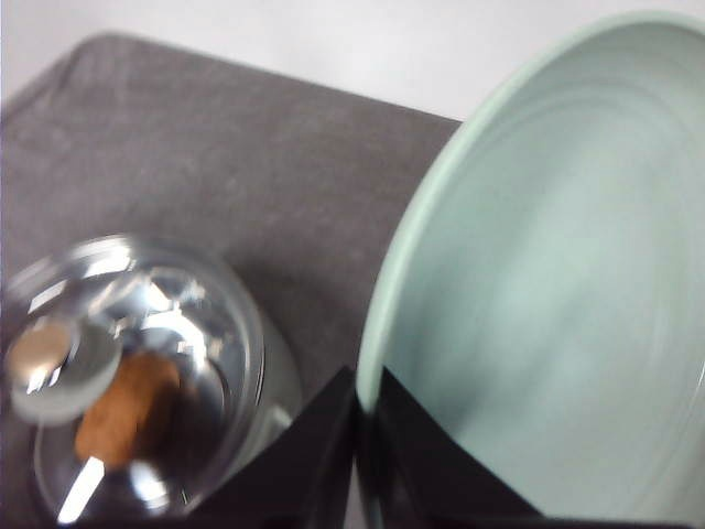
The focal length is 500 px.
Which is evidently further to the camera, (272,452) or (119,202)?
(119,202)

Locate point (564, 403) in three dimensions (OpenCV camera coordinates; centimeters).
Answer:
(7.0, 4.8, 17.2)

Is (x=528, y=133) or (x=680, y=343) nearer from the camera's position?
(x=528, y=133)

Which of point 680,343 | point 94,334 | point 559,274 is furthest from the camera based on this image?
point 94,334

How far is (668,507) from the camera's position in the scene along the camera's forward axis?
184mm

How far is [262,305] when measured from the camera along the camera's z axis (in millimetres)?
519

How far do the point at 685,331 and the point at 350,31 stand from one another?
1.797ft

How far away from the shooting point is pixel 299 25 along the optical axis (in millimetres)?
650

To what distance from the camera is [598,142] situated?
0.493 feet

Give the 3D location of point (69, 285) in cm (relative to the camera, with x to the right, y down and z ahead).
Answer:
(-23.1, 1.8, 39.6)

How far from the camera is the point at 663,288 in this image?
0.592 feet

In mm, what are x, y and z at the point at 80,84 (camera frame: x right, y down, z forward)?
(-429, -273, 764)

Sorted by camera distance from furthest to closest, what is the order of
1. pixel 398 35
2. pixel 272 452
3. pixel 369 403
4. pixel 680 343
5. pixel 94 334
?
pixel 398 35
pixel 94 334
pixel 680 343
pixel 369 403
pixel 272 452

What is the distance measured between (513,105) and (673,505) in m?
0.163

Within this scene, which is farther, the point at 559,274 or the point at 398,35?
the point at 398,35

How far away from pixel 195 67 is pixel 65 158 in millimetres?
229

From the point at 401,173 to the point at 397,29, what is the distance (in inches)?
6.54

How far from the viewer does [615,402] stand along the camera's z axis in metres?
0.181

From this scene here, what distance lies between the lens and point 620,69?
0.137m

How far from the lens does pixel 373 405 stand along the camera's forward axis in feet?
0.345

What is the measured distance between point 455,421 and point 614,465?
0.243 ft

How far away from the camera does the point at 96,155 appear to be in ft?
2.201

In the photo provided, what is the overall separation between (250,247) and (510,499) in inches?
20.27
